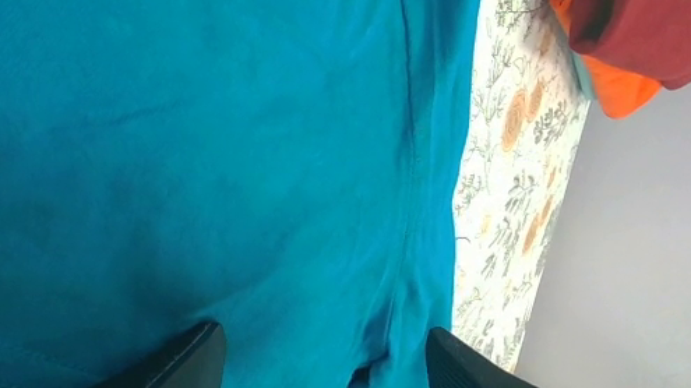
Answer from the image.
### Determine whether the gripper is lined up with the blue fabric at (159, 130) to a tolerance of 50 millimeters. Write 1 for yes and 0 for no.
0

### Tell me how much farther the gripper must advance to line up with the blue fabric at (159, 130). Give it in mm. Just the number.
14

